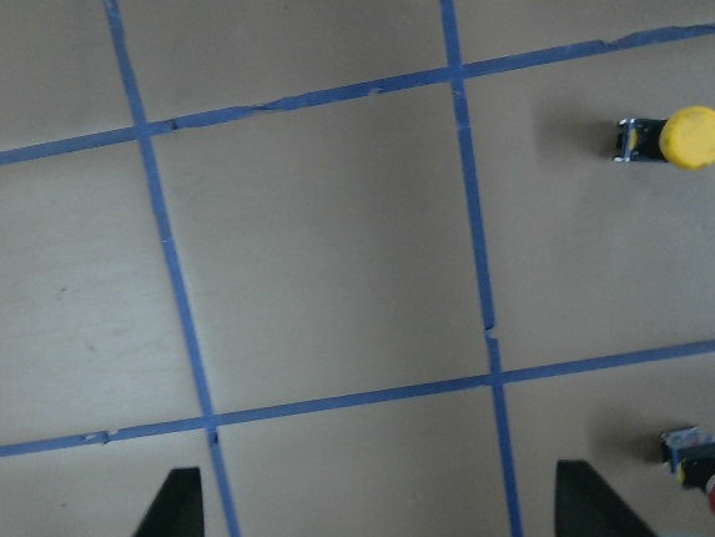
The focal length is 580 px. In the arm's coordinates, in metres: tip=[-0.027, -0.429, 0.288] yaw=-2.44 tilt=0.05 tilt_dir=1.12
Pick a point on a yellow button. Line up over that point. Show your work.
Yellow button: at (694, 135)
Spot straight below the gripper: (366, 296)
Offset right in the image ≈ 0.199 m
Offset up in the image ≈ 0.110 m
Image right, in the arm's axes = (cos(yaw), sin(yaw)) = (cos(-2.44), sin(-2.44)) = (-0.764, -0.645)
Image up, in the arm's axes = (-sin(yaw), cos(yaw)) = (0.645, -0.764)
Move = offset right * image right + offset up * image up = 0.199 * (-0.764, -0.645) + 0.110 * (0.645, -0.764) = (-0.081, -0.212) m
Target = tip + move = (-0.027, -0.429) + (-0.081, -0.212) = (-0.108, -0.641) m
Distance to move = sqrt((-0.081)^2 + (-0.212)^2) = 0.227 m
Lined up to begin with (within 0.02 m)? 0.227 >= 0.02, so no
